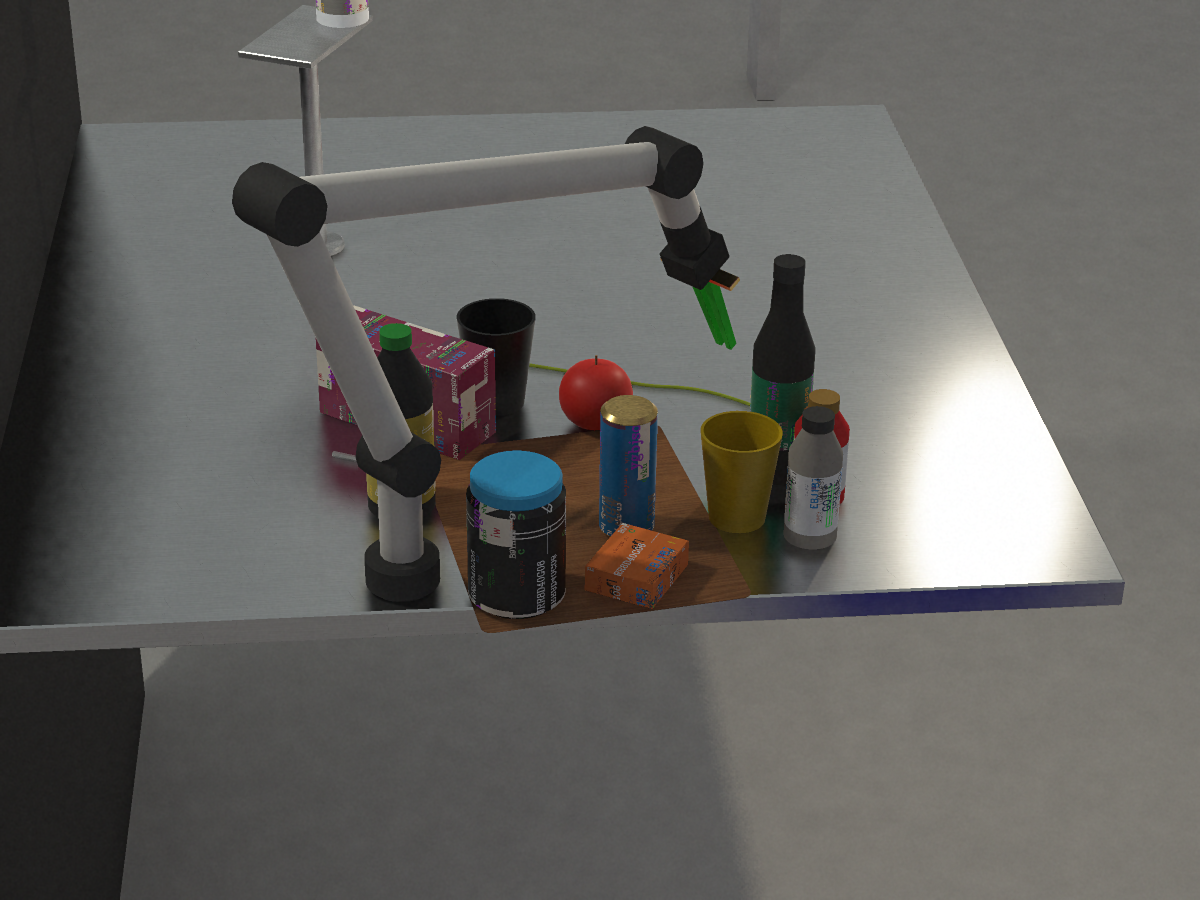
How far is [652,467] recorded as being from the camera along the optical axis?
2167 millimetres

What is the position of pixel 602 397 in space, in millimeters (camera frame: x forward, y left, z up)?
(2332, -3, 53)

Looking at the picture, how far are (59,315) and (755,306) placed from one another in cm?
77.6

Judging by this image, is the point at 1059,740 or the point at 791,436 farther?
the point at 1059,740

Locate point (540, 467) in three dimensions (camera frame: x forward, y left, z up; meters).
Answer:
(2.063, 0.053, -0.016)

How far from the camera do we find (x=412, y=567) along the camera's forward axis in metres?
2.096

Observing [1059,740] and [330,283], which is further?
[1059,740]

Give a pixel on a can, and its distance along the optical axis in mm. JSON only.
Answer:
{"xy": [627, 463], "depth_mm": 2150}

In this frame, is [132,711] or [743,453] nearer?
[743,453]

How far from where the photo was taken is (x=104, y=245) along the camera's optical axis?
2.726 m

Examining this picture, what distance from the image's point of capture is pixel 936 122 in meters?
5.446

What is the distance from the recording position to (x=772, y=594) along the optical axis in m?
2.129

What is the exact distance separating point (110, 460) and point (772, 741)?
1.419 m

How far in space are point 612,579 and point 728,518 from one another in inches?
6.17

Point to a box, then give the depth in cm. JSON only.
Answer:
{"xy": [636, 565], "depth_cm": 211.5}

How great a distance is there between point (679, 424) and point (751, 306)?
0.913 ft

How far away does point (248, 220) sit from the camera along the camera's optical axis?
1.852 m

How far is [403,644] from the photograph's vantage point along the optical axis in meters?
3.643

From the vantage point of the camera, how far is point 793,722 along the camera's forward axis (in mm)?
3486
